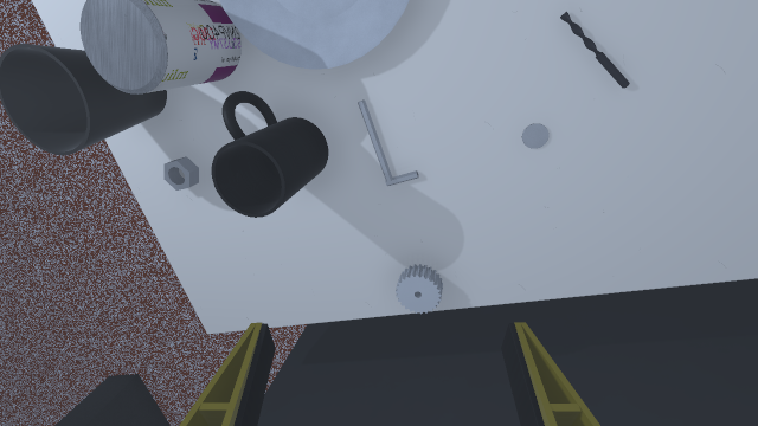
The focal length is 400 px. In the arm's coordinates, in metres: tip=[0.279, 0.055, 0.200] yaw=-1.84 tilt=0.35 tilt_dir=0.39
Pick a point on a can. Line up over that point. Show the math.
Can: pixel (159, 43)
Going straight down, the gripper lands at: (452, 130)
Error right in the picture ≈ -0.208 m
Error up in the picture ≈ 0.080 m
Picture right, in the arm's axes = (cos(yaw), sin(yaw)) = (cos(-1.84), sin(-1.84)) = (-0.266, -0.964)
Picture up, in the arm's axes = (-sin(yaw), cos(yaw)) = (0.964, -0.266)
Move = error right × picture right + error up × picture up = -0.208 × (-0.266, -0.964) + 0.080 × (0.964, -0.266) = (0.132, 0.179) m
Goal = tip + move = (0.279, 0.055) + (0.132, 0.179) = (0.411, 0.234) m
Distance to move = √(0.132² + 0.179²) = 0.222 m
Lined up before the move (within 0.02 m)? 0.222 ≥ 0.02, so no
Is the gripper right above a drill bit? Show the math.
Drill bit: pixel (598, 55)
Going straight down, the gripper lands at: (452, 130)
Error right in the picture ≈ 0.111 m
Error up in the picture ≈ 0.065 m
Picture right, in the arm's axes = (cos(yaw), sin(yaw)) = (cos(-1.84), sin(-1.84)) = (-0.266, -0.964)
Picture up, in the arm's axes = (-sin(yaw), cos(yaw)) = (0.964, -0.266)
Move = error right × picture right + error up × picture up = 0.111 × (-0.266, -0.964) + 0.065 × (0.964, -0.266) = (0.033, -0.124) m
Goal = tip + move = (0.279, 0.055) + (0.033, -0.124) = (0.312, -0.069) m
Distance to move = √(0.033² + (-0.124)²) = 0.128 m
Lined up (within 0.02 m)? 0.128 ≥ 0.02, so no
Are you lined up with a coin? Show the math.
Coin: pixel (535, 136)
Going straight down, the gripper lands at: (452, 130)
Error right in the picture ≈ 0.073 m
Error up in the picture ≈ -0.003 m
Picture right, in the arm's axes = (cos(yaw), sin(yaw)) = (cos(-1.84), sin(-1.84)) = (-0.266, -0.964)
Picture up, in the arm's axes = (-sin(yaw), cos(yaw)) = (0.964, -0.266)
Move = error right × picture right + error up × picture up = 0.073 × (-0.266, -0.964) + (-0.003) × (0.964, -0.266) = (-0.022, -0.070) m
Goal = tip + move = (0.279, 0.055) + (-0.022, -0.070) = (0.257, -0.015) m
Distance to move = √((-0.022)² + (-0.070)²) = 0.073 m
Lined up (within 0.02 m)? 0.073 ≥ 0.02, so no
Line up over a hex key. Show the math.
Hex key: pixel (380, 152)
Going straight down, the gripper lands at: (452, 130)
Error right in the picture ≈ -0.069 m
Error up in the picture ≈ -0.022 m
Picture right, in the arm's axes = (cos(yaw), sin(yaw)) = (cos(-1.84), sin(-1.84)) = (-0.266, -0.964)
Picture up, in the arm's axes = (-sin(yaw), cos(yaw)) = (0.964, -0.266)
Move = error right × picture right + error up × picture up = -0.069 × (-0.266, -0.964) + (-0.022) × (0.964, -0.266) = (-0.003, 0.072) m
Goal = tip + move = (0.279, 0.055) + (-0.003, 0.072) = (0.276, 0.127) m
Distance to move = √((-0.003)² + 0.072²) = 0.072 m
Lined up before the move (within 0.02 m)? 0.072 ≥ 0.02, so no
